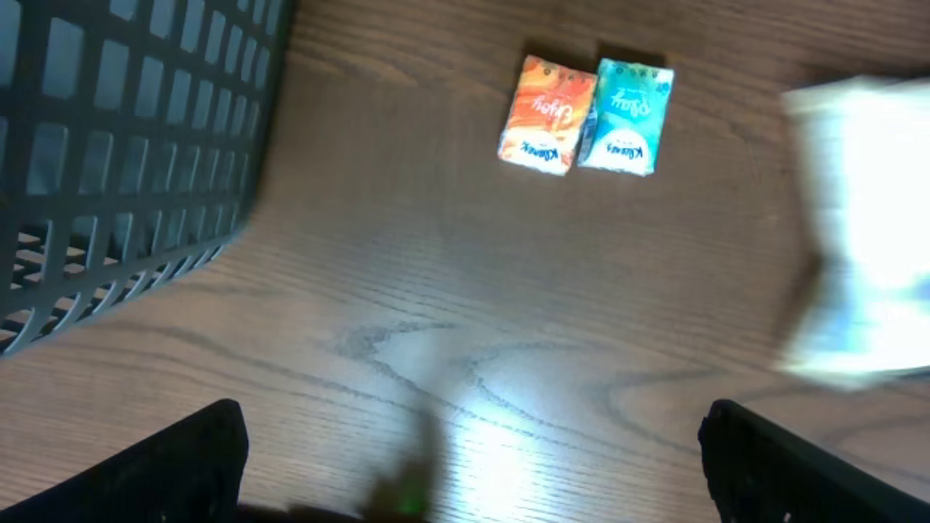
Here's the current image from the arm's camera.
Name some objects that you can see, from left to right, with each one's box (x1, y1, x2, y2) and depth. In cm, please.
gray plastic basket: [0, 0, 291, 356], 19.9 cm
orange candy packet: [498, 55, 596, 176], 33.1 cm
teal candy packet: [578, 58, 674, 176], 32.5 cm
white plastic package: [783, 77, 930, 388], 34.8 cm

